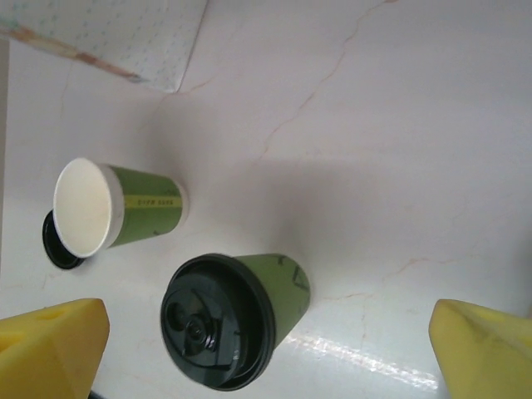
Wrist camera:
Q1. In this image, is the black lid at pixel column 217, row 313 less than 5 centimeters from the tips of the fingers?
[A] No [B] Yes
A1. A

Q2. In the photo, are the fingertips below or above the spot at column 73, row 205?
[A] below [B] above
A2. A

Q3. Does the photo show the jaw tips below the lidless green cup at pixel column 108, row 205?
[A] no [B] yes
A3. B

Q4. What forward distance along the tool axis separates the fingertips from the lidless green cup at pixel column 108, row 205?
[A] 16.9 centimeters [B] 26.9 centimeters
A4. A

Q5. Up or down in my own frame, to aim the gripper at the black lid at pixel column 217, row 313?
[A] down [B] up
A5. A

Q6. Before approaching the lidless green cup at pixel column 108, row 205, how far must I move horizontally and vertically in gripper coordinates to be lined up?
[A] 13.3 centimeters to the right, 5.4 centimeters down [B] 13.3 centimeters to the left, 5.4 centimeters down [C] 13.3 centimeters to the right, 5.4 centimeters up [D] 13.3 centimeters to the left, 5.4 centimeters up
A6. B

